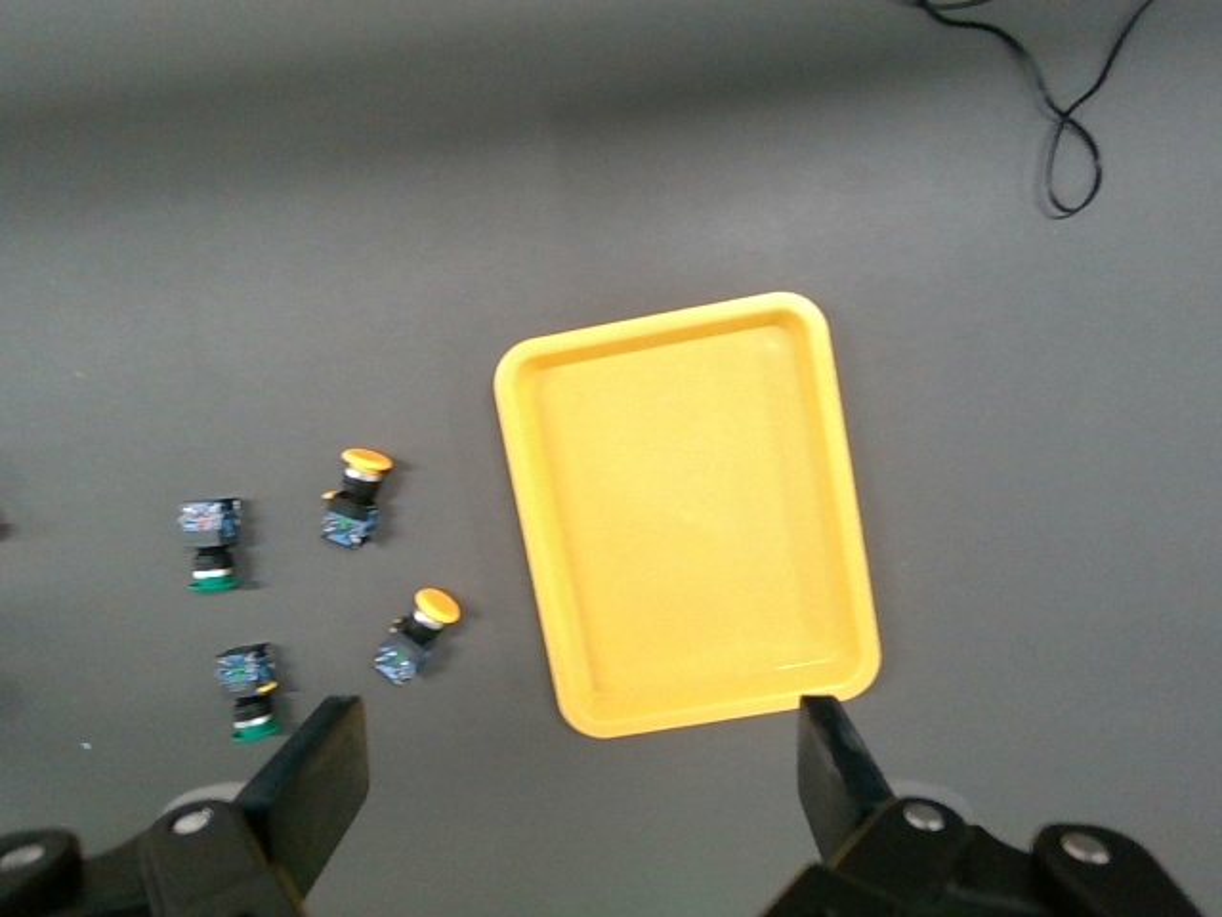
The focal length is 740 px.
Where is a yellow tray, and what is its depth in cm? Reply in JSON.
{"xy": [678, 507], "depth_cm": 62.2}
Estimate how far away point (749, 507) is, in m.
0.62
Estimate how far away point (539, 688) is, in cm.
64.8
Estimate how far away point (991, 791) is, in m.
0.63
